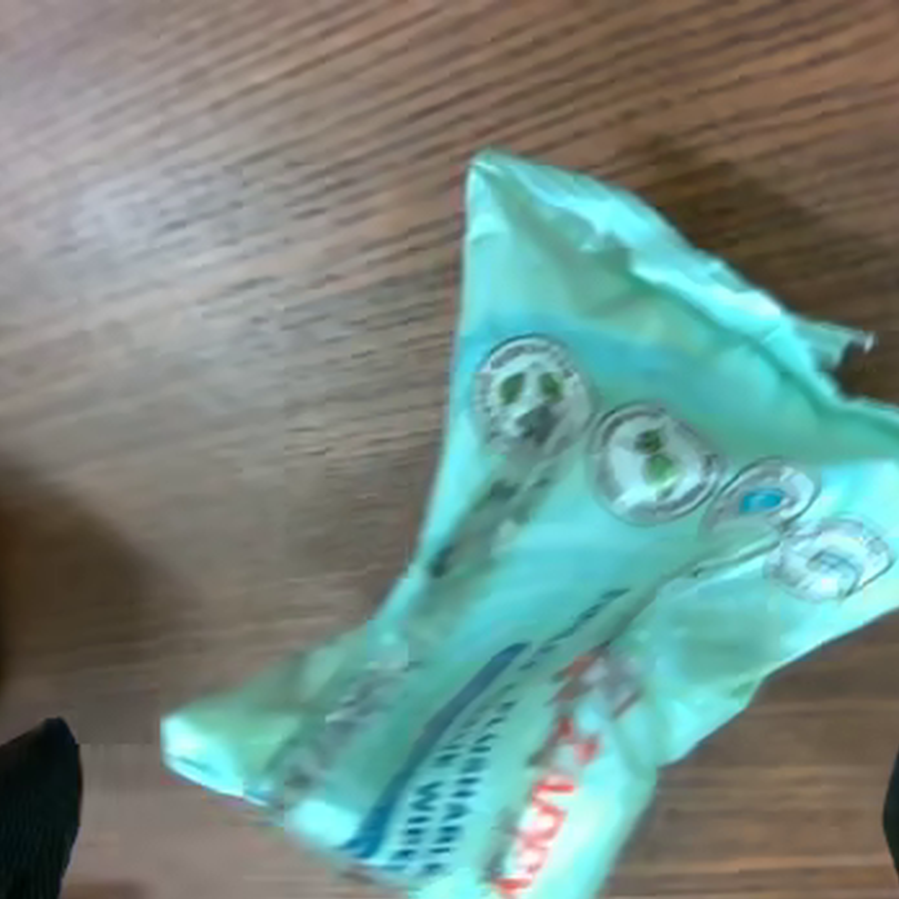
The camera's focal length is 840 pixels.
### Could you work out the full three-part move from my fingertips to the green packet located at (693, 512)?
Your fingertips get to the green packet located at (693, 512) if you move the hand 0.024 m to the right, 0.026 m up and 0.014 m forward.

